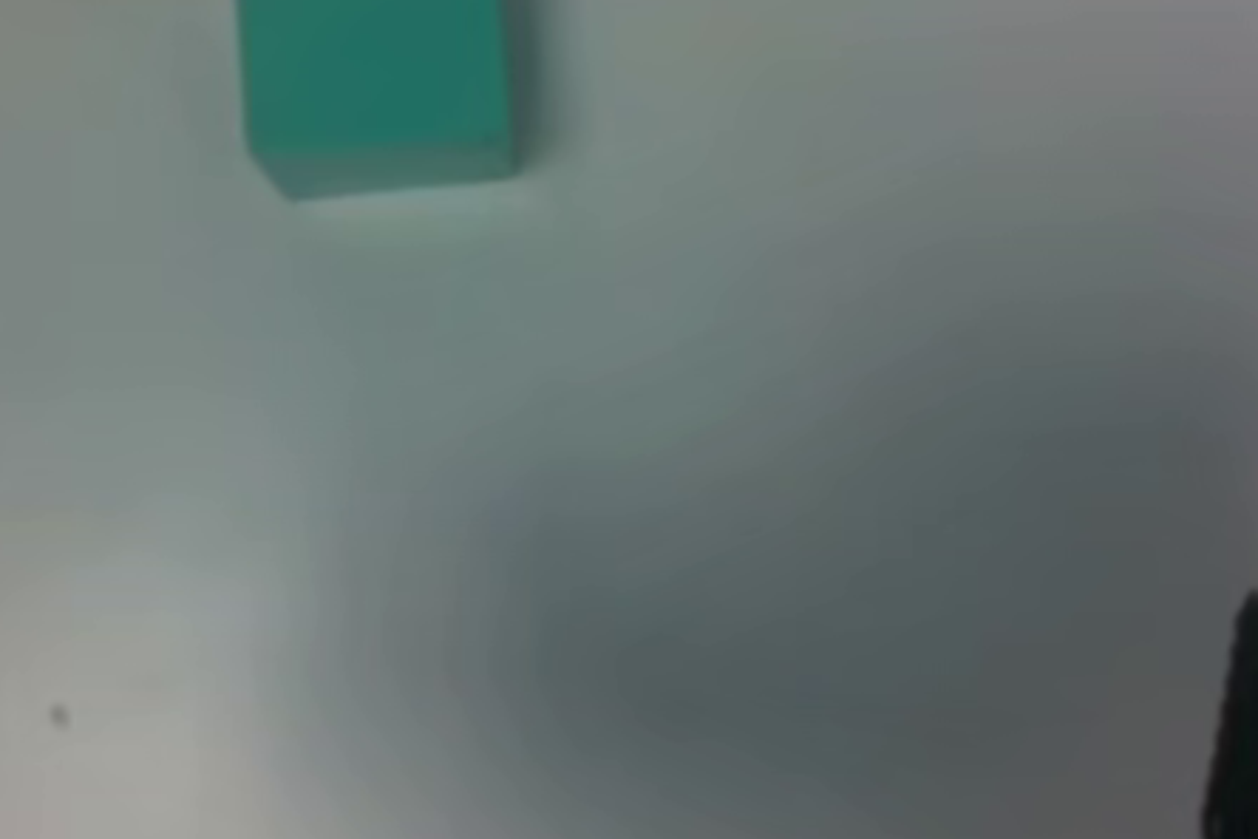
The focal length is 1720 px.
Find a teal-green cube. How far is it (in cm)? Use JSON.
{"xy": [372, 35], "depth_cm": 26.1}
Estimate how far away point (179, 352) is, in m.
0.294
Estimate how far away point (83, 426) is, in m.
0.293
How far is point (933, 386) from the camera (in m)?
0.289
